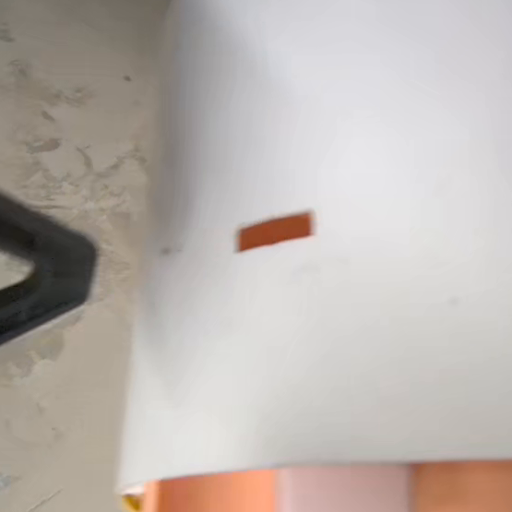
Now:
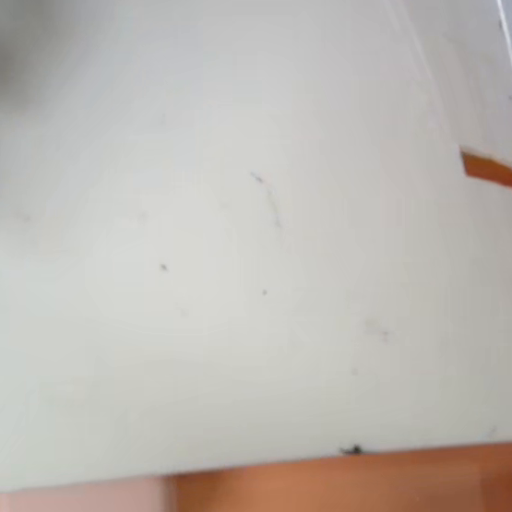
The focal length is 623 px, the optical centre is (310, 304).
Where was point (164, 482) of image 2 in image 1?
[410, 469]
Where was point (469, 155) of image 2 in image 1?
out of view
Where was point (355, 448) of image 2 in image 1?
out of view
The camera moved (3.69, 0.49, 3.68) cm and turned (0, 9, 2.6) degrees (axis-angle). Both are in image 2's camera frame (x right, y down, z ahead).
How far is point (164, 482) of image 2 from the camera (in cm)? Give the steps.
In image 1: (410, 469)
Lens distortion: small, but non-square pixels can throw off triangulation
Estimated depth ≈ 14.7 cm
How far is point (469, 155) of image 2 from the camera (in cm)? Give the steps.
In image 1: out of view, so can't triangulate
Estimated depth ≈ 14.3 cm
